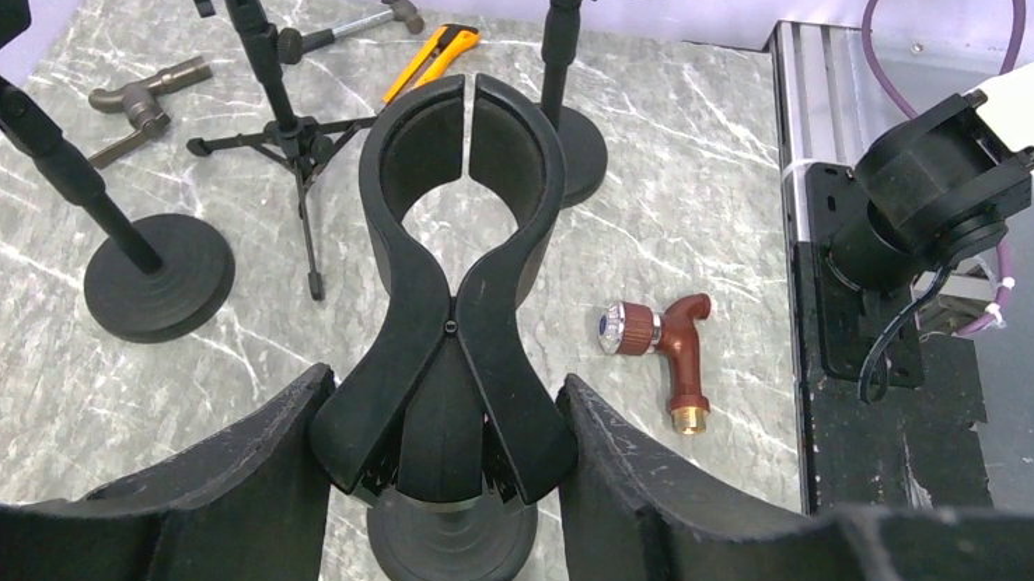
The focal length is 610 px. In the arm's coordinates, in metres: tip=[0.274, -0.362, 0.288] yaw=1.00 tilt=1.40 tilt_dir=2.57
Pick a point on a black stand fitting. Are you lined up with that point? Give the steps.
Black stand fitting: pixel (160, 266)
Spot straight below the gripper: (454, 384)
Gap right in the image ~ -0.237 m
Gap up in the image ~ 0.192 m
Image right, in the arm's axes = (cos(yaw), sin(yaw)) = (cos(1.00), sin(1.00)) = (0.540, 0.841)
Image up, in the arm's axes = (-sin(yaw), cos(yaw)) = (-0.841, 0.540)
Move = gap right * image right + gap up * image up = -0.237 * (0.540, 0.841) + 0.192 * (-0.841, 0.540) = (-0.289, -0.096) m
Target = tip + move = (0.274, -0.362) + (-0.289, -0.096) = (-0.015, -0.458) m
Distance to move = sqrt((-0.289)**2 + (-0.096)**2) = 0.305 m
Lined up (within 0.02 m)? 0.305 >= 0.02, so no
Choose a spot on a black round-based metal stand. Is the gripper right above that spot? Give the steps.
Black round-based metal stand: pixel (453, 555)
Spot straight below the gripper: (454, 384)
Gap right in the image ~ -0.012 m
Gap up in the image ~ -0.007 m
Image right, in the arm's axes = (cos(yaw), sin(yaw)) = (cos(1.00), sin(1.00)) = (0.540, 0.841)
Image up, in the arm's axes = (-sin(yaw), cos(yaw)) = (-0.841, 0.540)
Move = gap right * image right + gap up * image up = -0.012 * (0.540, 0.841) + (-0.007) * (-0.841, 0.540) = (-0.001, -0.014) m
Target = tip + move = (0.274, -0.362) + (-0.001, -0.014) = (0.273, -0.376) m
Distance to move = sqrt((-0.001)**2 + (-0.014)**2) = 0.014 m
Lined up (within 0.02 m)? 0.014 < 0.02, so yes
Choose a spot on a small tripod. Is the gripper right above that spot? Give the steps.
Small tripod: pixel (296, 135)
Spot straight below the gripper: (454, 384)
Gap right in the image ~ -0.133 m
Gap up in the image ~ 0.275 m
Image right, in the arm's axes = (cos(yaw), sin(yaw)) = (cos(1.00), sin(1.00)) = (0.540, 0.841)
Image up, in the arm's axes = (-sin(yaw), cos(yaw)) = (-0.841, 0.540)
Move = gap right * image right + gap up * image up = -0.133 * (0.540, 0.841) + 0.275 * (-0.841, 0.540) = (-0.303, 0.037) m
Target = tip + move = (0.274, -0.362) + (-0.303, 0.037) = (-0.029, -0.325) m
Distance to move = sqrt((-0.303)**2 + 0.037**2) = 0.305 m
Lined up (within 0.02 m)? 0.305 >= 0.02, so no
